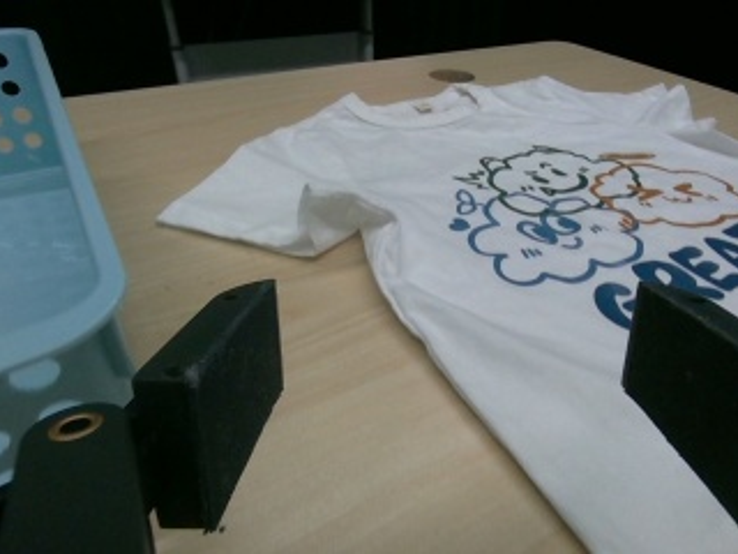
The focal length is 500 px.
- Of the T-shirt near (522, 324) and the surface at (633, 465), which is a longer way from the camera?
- The T-shirt near (522, 324)
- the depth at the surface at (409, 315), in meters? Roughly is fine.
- 0.22 meters
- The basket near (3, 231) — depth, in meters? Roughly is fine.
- 0.29 meters
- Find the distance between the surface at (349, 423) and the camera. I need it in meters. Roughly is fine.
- 0.18 meters
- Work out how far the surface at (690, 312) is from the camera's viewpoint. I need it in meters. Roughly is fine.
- 0.08 meters
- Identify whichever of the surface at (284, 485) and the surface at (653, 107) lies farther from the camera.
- The surface at (653, 107)
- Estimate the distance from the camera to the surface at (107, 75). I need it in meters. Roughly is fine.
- 2.08 meters
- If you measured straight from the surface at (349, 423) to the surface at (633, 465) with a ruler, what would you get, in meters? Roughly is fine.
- 0.10 meters
